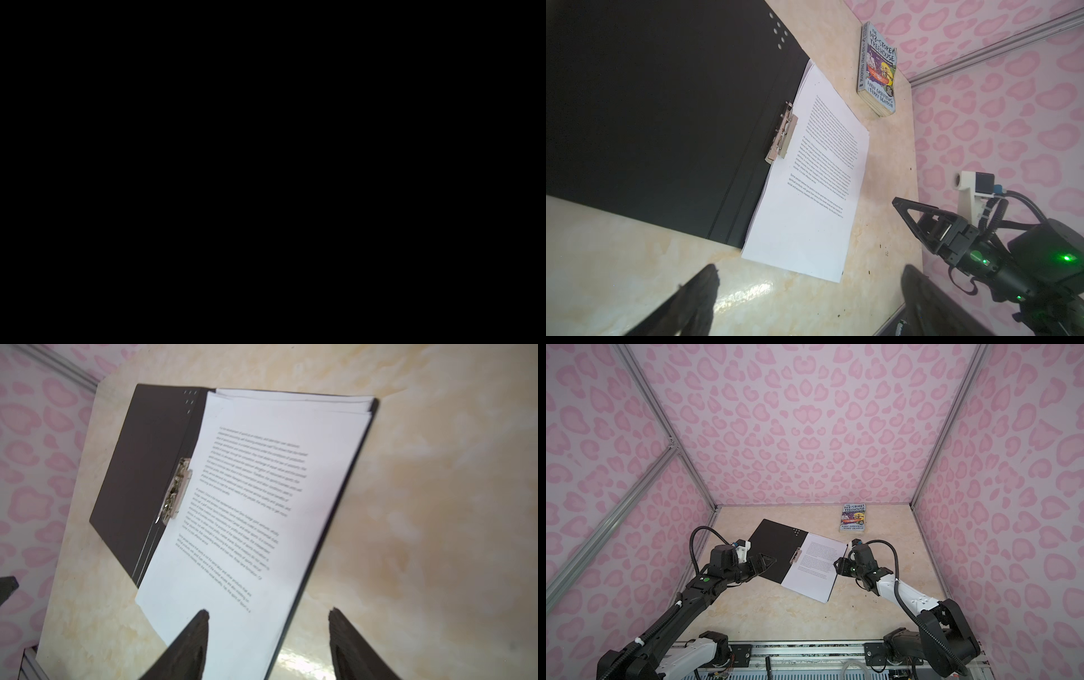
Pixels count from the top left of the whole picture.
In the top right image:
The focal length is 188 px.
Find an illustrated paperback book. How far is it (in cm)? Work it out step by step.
Location: (877, 69)
Edge pixels: (875, 112), (877, 31)
Size in the image = √((877 - 875)² + (112 - 31)²) = 81 px
Physical size ≈ 21.6 cm
Distance = focal length · physical size / size in the image = 188 · 21.6 / 81 = 50.1 cm
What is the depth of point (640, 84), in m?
0.168
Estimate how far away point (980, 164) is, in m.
0.638
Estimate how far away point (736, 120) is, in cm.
22.9
